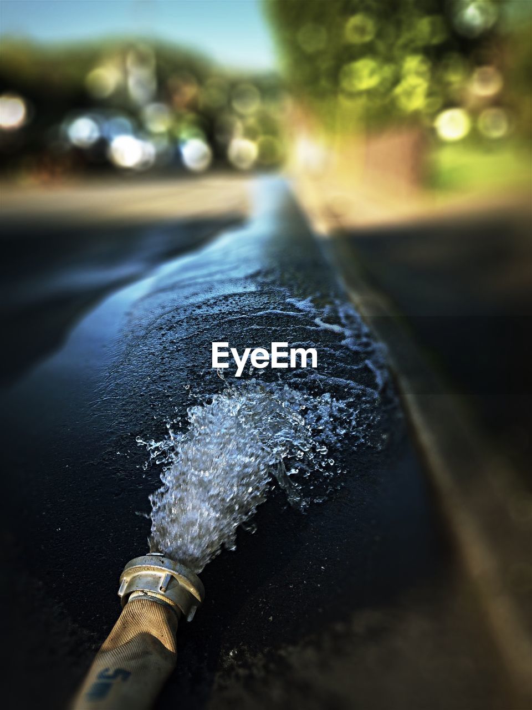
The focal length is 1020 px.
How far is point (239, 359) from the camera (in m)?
1.203
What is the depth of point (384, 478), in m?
1.251
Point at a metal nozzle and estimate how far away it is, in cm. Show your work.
Location: (162, 583)
Edges: (123, 572), (204, 597)
Size in pixels = √((204 − 123)² + (597 − 572)²) = 85 px
Actual size ≈ 9.3 cm
Distance from the camera = focal length × actual size ÷ size in pixels = 1020 × 9.3 ÷ 85 = 111.6 cm
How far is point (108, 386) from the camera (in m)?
1.194
